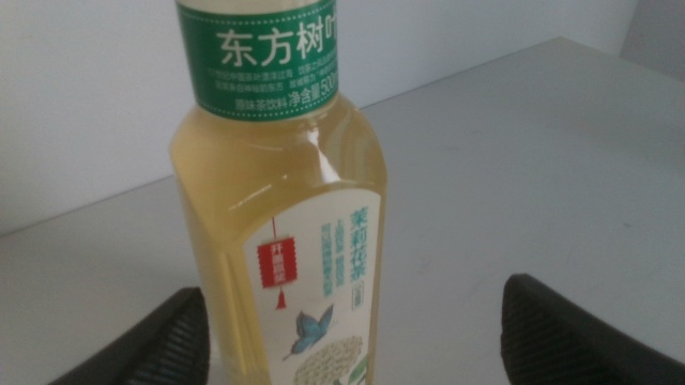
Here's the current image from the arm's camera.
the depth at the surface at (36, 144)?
28.7 cm.
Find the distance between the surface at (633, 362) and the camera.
7.7 cm.
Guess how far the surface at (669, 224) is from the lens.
34.0 cm.
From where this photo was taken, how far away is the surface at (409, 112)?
46.6 cm.
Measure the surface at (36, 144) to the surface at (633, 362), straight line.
31.4 cm.
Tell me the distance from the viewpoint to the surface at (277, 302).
15.5 cm.
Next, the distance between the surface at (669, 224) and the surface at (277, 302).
31.1 cm.
